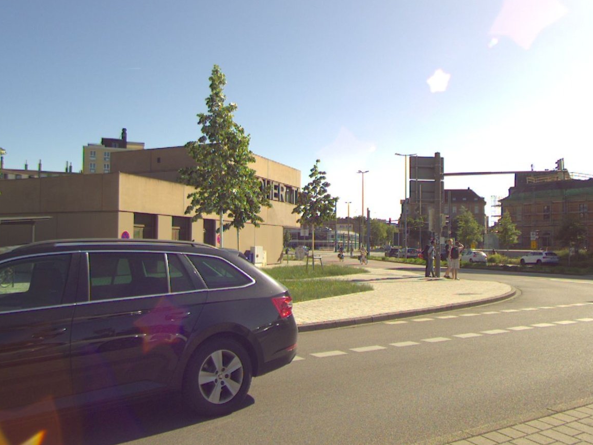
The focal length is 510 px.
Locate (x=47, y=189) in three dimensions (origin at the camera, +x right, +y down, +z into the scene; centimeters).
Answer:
(-1228, -154, 2460)

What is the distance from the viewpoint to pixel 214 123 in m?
13.4

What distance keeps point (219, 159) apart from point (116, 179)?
1134 centimetres

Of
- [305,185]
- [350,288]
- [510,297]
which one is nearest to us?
[510,297]

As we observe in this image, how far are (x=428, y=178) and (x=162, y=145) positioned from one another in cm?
1703

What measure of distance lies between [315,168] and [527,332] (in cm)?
1917

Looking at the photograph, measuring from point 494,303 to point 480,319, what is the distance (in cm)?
319

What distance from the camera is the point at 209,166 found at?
1318 cm

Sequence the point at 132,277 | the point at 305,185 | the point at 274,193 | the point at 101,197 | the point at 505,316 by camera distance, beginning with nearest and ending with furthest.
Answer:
the point at 132,277 → the point at 505,316 → the point at 101,197 → the point at 305,185 → the point at 274,193

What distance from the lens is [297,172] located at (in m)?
43.1

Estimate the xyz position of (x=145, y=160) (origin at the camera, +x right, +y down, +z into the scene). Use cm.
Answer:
(-1008, -393, 3357)

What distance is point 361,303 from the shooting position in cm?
1164

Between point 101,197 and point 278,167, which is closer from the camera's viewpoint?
point 101,197

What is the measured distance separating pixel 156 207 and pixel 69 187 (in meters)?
4.15

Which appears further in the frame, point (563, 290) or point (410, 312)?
point (563, 290)

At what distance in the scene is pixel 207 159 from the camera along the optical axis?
13005 mm

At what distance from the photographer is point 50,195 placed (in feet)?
80.2

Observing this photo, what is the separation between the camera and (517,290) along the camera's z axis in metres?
16.6

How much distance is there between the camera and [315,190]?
2663 cm

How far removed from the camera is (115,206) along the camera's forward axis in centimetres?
2312

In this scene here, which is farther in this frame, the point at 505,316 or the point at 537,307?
the point at 537,307

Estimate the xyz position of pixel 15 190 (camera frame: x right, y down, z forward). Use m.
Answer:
(-14.36, -1.58, 25.51)

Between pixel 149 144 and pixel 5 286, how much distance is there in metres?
31.4
